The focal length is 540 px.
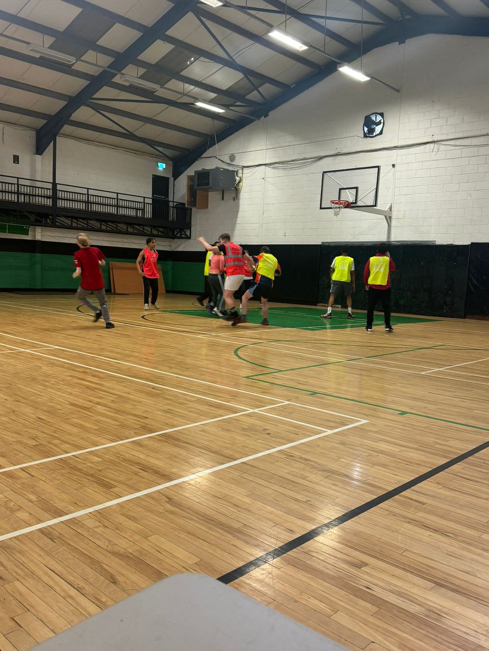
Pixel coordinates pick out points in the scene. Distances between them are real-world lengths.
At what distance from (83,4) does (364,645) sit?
15.5 meters

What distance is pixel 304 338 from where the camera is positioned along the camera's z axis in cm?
926

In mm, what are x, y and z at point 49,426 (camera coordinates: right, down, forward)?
(-1382, 717, 3789)

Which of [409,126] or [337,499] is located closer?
[337,499]

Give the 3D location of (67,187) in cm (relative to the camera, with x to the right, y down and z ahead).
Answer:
(-681, -531, 2062)

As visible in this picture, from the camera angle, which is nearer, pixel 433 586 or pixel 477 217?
pixel 433 586

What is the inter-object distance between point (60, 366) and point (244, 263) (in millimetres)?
4994

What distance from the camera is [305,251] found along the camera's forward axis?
1920 centimetres

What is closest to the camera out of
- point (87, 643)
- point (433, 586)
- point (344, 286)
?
point (87, 643)

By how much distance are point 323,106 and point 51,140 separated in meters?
9.86

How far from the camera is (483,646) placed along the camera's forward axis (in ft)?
5.41

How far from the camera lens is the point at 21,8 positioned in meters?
13.6

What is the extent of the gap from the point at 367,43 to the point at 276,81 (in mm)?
3359

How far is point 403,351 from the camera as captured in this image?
26.8ft

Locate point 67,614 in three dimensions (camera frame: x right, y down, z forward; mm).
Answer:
(-572, 934, 1726)

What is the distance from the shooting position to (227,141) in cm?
2167

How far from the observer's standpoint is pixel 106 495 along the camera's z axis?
2.69m

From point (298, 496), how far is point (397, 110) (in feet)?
53.9

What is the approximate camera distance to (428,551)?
2236mm

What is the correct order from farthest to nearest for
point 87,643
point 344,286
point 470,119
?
point 470,119 > point 344,286 > point 87,643

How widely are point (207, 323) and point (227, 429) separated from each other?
7.20 meters

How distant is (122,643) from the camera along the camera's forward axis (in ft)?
3.31

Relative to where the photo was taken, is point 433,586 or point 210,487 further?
point 210,487
